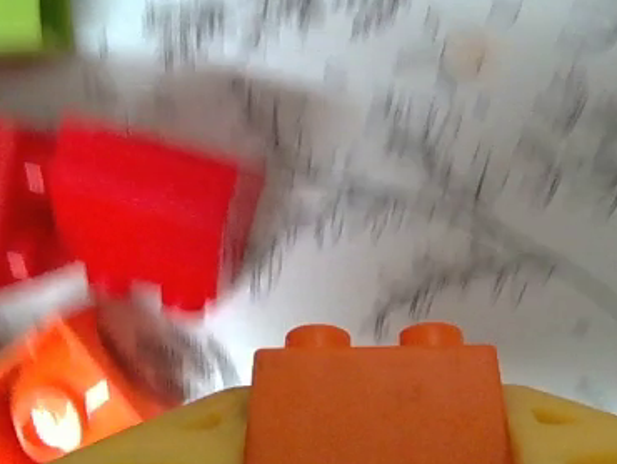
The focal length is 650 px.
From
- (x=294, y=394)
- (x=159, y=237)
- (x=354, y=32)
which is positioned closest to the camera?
(x=294, y=394)

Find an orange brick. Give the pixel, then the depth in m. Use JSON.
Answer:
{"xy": [381, 456], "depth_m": 0.077}

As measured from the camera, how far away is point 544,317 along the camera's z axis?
0.459 ft

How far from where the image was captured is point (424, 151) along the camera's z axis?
0.139 metres

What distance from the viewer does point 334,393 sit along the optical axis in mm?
81

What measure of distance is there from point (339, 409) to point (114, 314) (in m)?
0.082

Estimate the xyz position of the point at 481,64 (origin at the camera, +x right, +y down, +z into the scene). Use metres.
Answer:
(0.038, -0.036, 0.136)

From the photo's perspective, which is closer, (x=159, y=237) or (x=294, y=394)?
(x=294, y=394)

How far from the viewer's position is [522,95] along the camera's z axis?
136 millimetres

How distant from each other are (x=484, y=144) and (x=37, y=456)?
0.111 m

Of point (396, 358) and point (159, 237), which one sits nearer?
point (396, 358)

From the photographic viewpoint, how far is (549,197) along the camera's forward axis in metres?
0.138

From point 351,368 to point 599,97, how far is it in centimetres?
9.0

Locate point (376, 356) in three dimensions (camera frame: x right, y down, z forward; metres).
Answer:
(0.009, 0.016, 0.085)

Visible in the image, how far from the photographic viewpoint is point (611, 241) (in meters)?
0.137

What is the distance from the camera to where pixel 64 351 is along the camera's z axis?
0.133 metres

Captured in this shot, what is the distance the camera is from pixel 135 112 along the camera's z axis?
0.144 metres

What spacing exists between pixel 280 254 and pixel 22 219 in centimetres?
5.1
